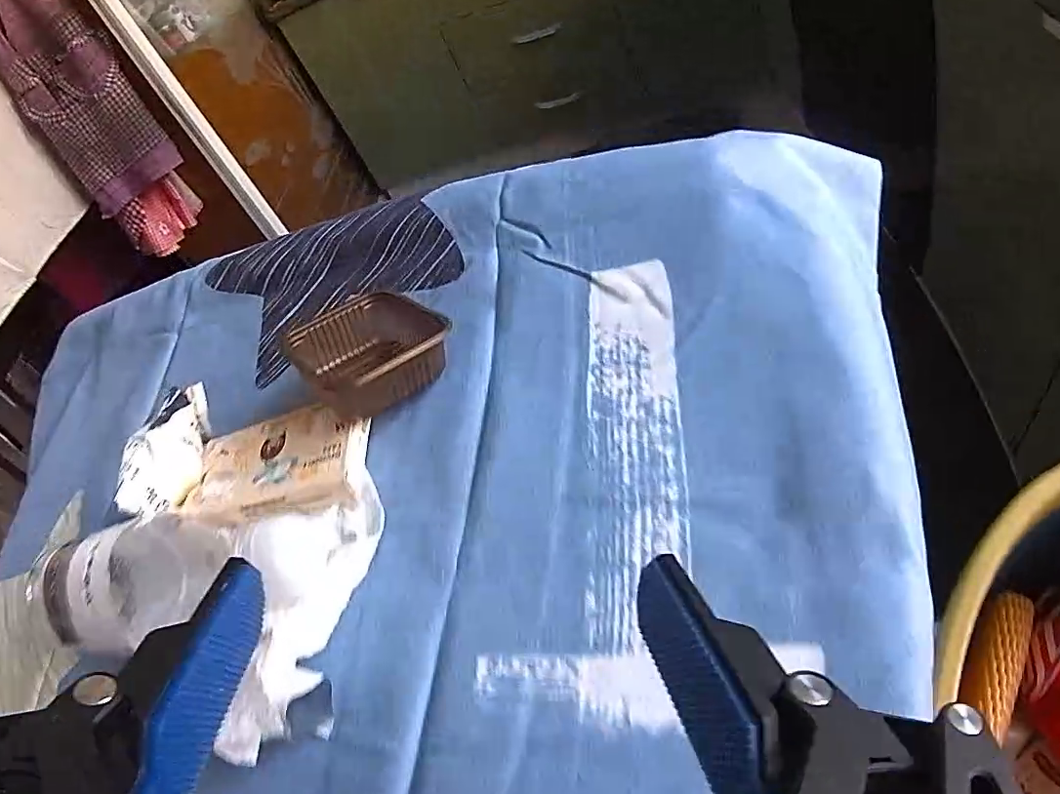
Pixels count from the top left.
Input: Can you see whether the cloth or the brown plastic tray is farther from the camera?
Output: the brown plastic tray
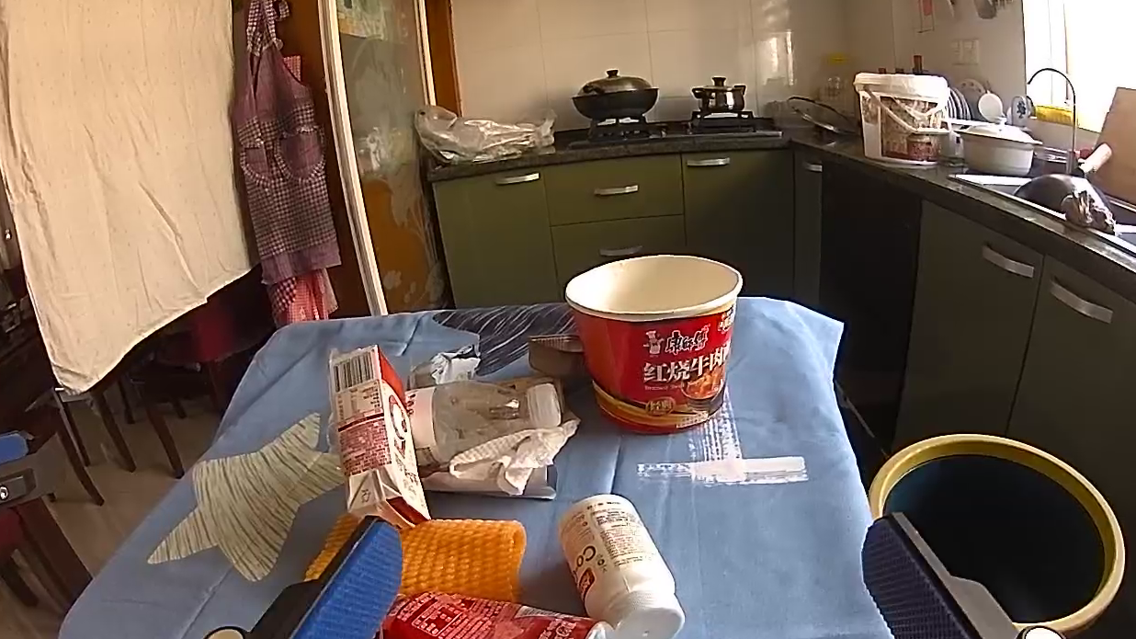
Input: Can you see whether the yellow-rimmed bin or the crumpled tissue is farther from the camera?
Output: the yellow-rimmed bin
